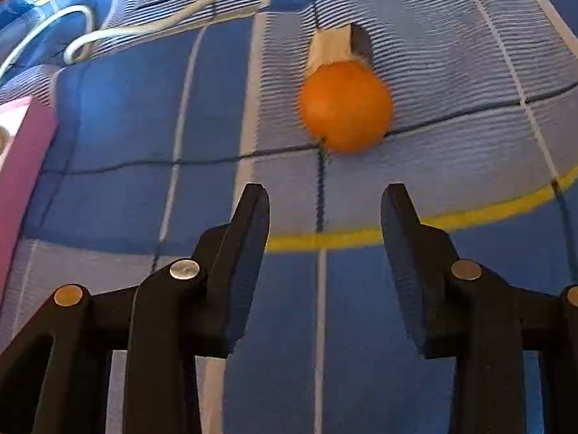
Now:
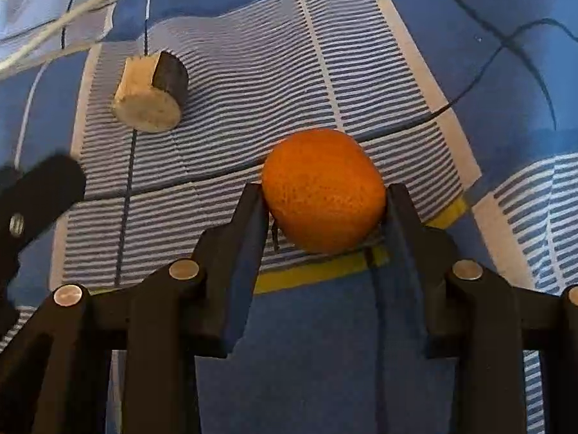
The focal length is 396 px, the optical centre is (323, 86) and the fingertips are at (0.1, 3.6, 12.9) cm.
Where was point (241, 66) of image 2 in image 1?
[420, 37]
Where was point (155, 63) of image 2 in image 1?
[347, 32]
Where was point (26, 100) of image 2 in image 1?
[187, 60]
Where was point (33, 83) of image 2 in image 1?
[193, 45]
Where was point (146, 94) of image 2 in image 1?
[344, 59]
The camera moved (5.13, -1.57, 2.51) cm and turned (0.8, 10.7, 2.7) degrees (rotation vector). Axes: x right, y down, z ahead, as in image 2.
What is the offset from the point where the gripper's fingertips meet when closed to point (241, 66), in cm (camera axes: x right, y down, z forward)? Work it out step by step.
Same point in image 1: (420, 37)
Lens distortion: small
With the camera's turn undone = (420, 37) rotated by (-0.8, -10.7, -2.7) degrees = (342, 41)
Disparity in x = 342 - 241 = 101 px
Pixels from centre = 342 - 323 = 19 px
Depth = (focal length * move right - pixels from centre * move ahead) / disparity = (396 * 5.13 - 19 * 2.51) / 101 = (2031.48 - 47.69) / 101 = 1983.79 / 101 = 19.6 cm
Right of the camera = (x - centre x) * depth / focal length = (241 - 323) * 19.6 / 396 = -4.1 cm
Down from the camera = (y - centre y) * depth / focal length = (66 - 86) * 19.6 / 396 = -1.0 cm
Offset = (right, down, depth) - fingertips = (-4.1, -1.0, 19.6) - (0.1, 3.6, 12.9) = (-4.2, -4.6, 6.7) cm
If I closed now, would that point be between the fingertips? no
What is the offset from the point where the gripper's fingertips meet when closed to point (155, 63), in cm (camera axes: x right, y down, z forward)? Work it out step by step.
Same point in image 1: (347, 32)
Lens distortion: too large to triangulate
Depth by eye ~ 16.2 cm
Right of the camera ~ -7.4 cm
Down from the camera ~ -1.0 cm
Offset = (right, down, depth) - fingertips = (-7.4, -1.0, 16.2) - (0.1, 3.6, 12.9) = (-7.5, -4.6, 3.3) cm
If I closed now, would that point be between the fingertips? no
